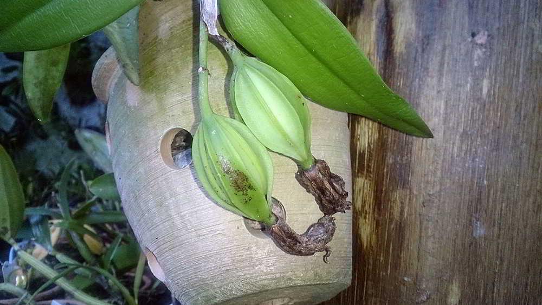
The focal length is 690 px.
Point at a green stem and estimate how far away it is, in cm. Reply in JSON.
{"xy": [203, 72], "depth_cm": 26.6}
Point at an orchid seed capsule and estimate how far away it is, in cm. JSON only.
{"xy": [272, 109], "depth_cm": 26.9}
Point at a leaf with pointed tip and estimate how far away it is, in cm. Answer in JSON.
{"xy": [126, 43], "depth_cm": 29.5}
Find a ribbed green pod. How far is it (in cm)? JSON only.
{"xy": [234, 167], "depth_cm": 26.1}
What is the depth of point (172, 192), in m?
0.300
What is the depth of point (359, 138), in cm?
34.6
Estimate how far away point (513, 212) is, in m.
0.303
